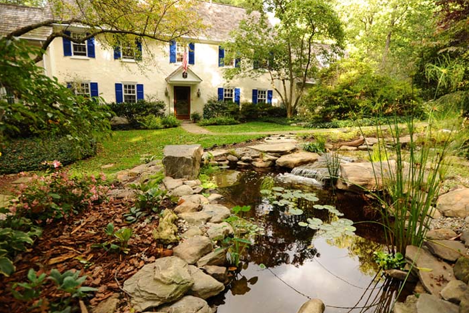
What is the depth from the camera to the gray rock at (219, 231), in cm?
301.4
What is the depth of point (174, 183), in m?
4.479
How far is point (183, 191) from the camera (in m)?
4.148
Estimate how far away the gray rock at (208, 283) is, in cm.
229.1
